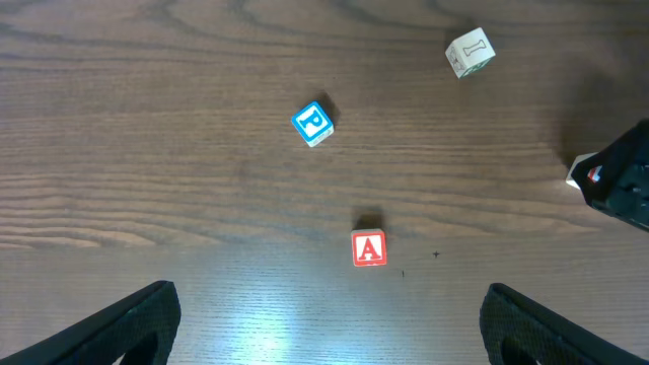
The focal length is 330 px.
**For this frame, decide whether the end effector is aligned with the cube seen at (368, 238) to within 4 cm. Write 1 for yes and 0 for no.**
0

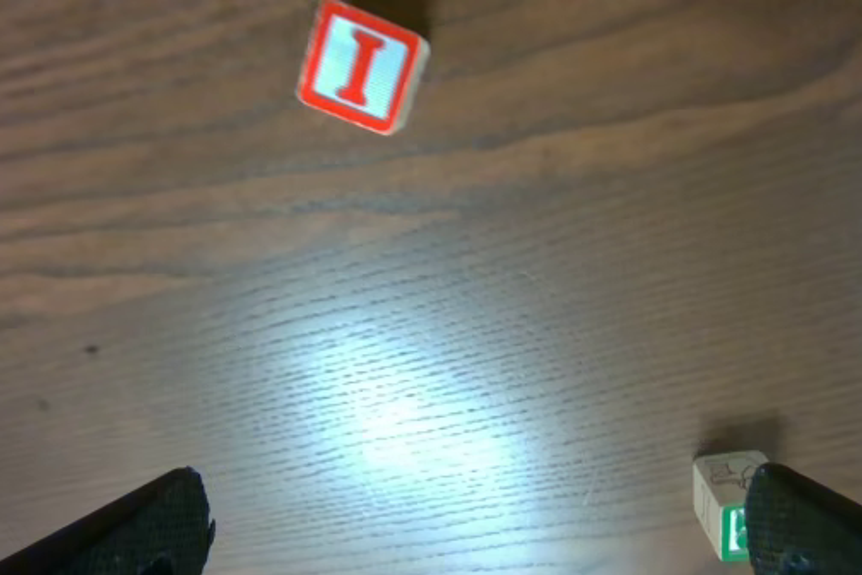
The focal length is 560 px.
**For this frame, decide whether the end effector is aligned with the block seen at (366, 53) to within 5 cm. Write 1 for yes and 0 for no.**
0

